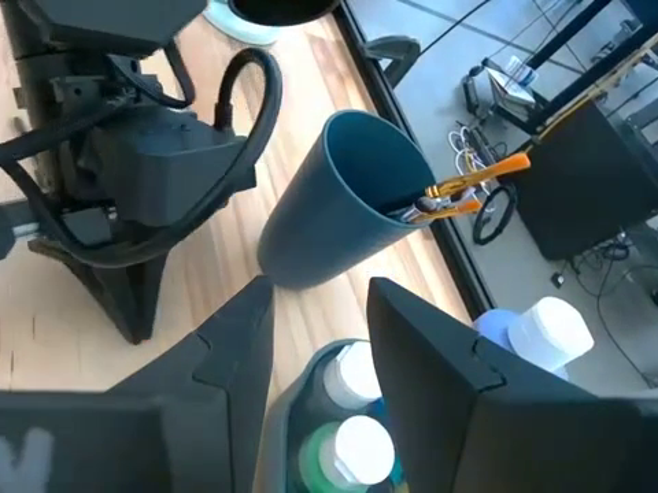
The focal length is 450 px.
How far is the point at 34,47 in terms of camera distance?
178 millimetres

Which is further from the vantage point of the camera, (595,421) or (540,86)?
(540,86)

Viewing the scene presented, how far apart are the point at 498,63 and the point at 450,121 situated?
2.390ft

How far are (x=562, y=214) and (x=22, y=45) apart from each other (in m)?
2.426

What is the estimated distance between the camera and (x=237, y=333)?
0.076 meters

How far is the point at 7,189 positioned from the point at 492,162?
2506mm

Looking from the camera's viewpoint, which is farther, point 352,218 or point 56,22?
point 352,218

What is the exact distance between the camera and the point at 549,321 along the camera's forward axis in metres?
0.204

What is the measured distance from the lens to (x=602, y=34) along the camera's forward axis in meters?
3.456

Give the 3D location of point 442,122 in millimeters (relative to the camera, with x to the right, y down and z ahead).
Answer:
(612, -678, 2507)

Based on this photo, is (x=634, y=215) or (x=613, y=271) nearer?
(x=634, y=215)

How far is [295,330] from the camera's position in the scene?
1.065ft

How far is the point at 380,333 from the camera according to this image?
10.0cm

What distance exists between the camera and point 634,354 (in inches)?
91.91

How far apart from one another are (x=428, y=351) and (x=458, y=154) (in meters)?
2.491

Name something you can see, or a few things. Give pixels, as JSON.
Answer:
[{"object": "brush", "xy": [469, 185]}]

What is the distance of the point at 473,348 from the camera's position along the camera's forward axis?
0.245 ft

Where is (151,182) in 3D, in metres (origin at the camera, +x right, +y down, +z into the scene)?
(-0.071, -0.025, 0.172)
